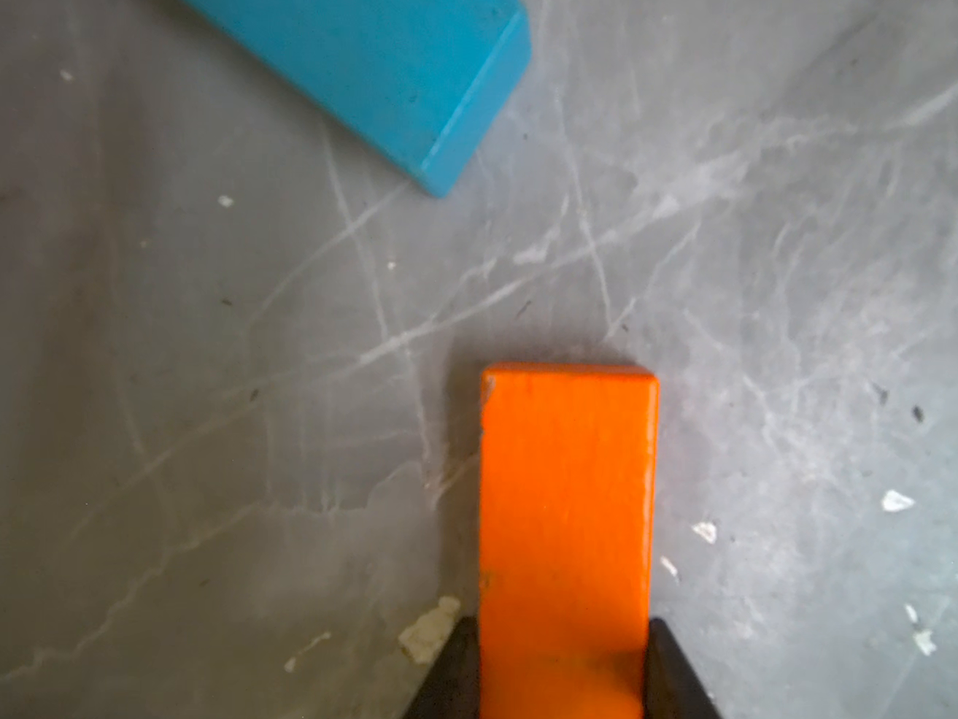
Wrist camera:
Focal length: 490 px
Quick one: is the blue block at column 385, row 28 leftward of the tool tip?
Yes.
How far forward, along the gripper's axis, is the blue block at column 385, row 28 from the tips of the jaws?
25 mm.
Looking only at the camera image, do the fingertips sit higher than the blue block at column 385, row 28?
No.
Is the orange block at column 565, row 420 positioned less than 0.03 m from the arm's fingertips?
No.
